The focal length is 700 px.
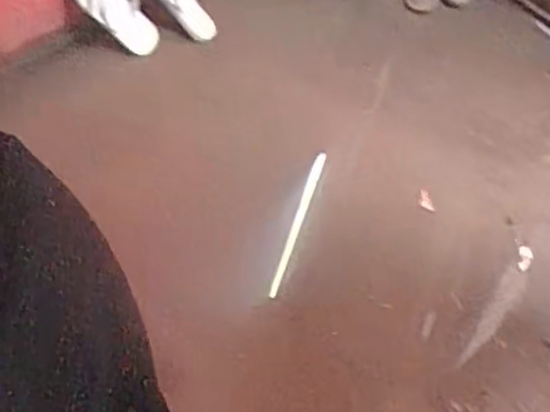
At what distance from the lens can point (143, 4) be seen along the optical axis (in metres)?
1.38

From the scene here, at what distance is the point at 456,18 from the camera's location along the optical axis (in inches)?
75.87

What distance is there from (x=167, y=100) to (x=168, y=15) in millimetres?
182

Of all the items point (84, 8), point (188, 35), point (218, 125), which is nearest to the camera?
point (84, 8)

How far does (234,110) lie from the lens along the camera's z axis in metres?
1.60

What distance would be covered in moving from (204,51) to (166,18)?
114 millimetres

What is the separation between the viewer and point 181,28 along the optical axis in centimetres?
144.7

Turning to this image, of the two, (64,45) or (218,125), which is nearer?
(64,45)

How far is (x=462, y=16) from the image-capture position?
1.90m

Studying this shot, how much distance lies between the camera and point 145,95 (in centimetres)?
149.5

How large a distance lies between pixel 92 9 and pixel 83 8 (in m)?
0.02

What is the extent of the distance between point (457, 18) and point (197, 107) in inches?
31.76

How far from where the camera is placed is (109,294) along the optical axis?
0.858 ft

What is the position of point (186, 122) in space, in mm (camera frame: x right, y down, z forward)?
(-199, -187, 1565)

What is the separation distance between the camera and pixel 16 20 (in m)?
1.25

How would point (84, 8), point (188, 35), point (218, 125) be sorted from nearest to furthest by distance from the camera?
point (84, 8)
point (188, 35)
point (218, 125)

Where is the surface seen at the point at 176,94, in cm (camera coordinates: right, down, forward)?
(-21.2, -23.8, 149.9)

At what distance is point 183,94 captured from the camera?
1513 millimetres

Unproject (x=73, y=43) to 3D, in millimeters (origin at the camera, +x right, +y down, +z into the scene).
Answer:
(-396, -320, 1366)

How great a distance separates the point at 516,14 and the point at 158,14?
1004 millimetres

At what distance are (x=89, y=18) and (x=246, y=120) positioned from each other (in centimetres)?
45.3

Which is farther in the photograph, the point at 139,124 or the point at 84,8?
the point at 139,124

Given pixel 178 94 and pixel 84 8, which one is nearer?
pixel 84 8
